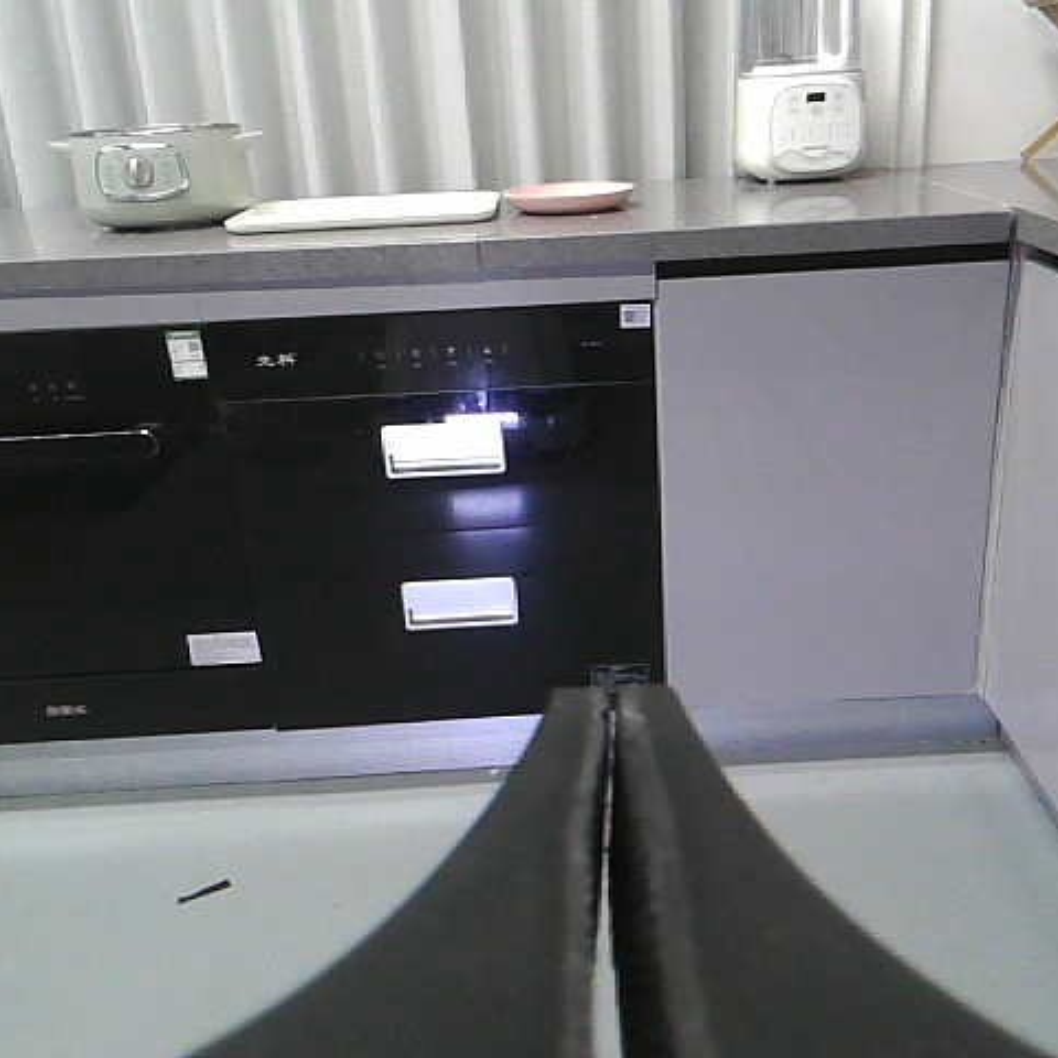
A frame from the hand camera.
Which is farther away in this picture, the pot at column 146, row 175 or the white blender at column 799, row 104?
the white blender

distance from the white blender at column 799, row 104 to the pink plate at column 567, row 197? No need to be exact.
approx. 0.5 metres

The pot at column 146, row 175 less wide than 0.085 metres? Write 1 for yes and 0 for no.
0

